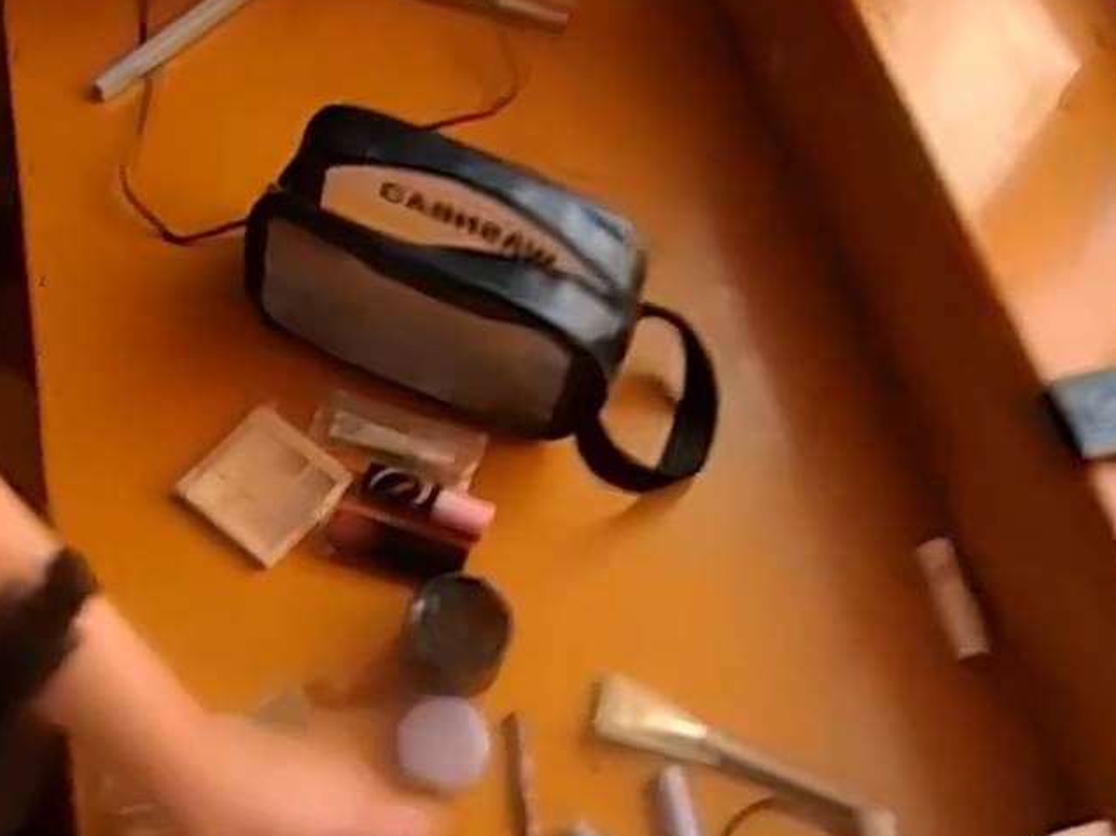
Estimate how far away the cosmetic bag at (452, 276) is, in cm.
71.8
